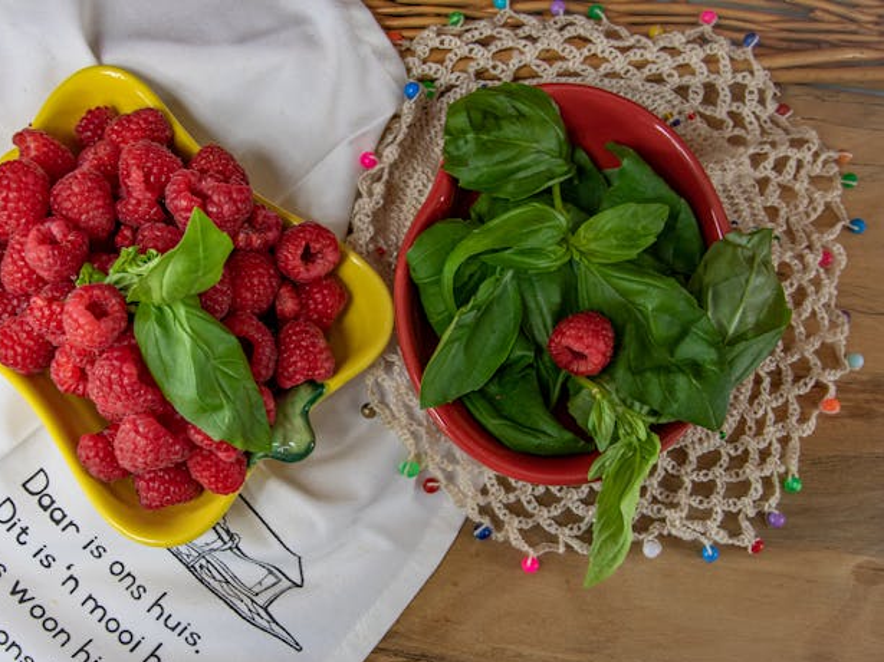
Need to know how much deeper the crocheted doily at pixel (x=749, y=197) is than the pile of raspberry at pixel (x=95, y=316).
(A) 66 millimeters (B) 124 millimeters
(A) 66 millimeters
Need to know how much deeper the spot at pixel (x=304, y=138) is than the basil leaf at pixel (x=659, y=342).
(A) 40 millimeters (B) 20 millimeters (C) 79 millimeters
(C) 79 millimeters
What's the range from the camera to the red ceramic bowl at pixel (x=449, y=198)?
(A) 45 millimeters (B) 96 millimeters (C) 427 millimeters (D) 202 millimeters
(C) 427 millimeters
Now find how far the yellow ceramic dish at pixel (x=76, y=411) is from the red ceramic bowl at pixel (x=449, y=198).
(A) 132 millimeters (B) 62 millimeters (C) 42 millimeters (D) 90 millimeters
(A) 132 millimeters
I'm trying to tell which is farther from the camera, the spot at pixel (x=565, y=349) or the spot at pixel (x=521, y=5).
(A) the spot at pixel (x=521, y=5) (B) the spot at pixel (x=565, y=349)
(A) the spot at pixel (x=521, y=5)
